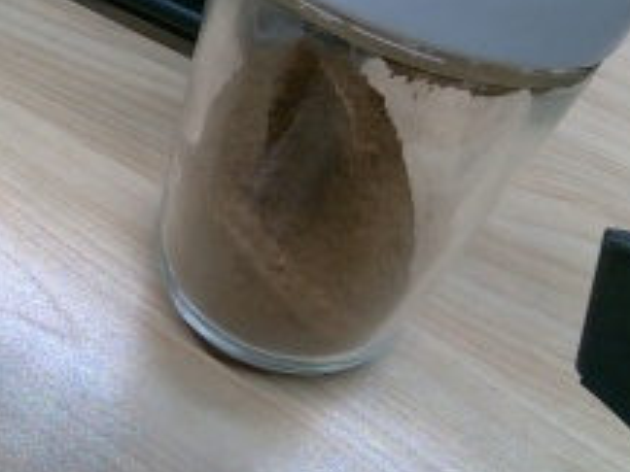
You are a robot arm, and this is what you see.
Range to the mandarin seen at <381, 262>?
The camera can't see the mandarin from here.
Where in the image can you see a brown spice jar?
<331, 144>
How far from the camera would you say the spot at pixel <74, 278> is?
5.3 inches.
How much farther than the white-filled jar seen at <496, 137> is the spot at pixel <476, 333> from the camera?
No white-filled jar in view, so I can't say.
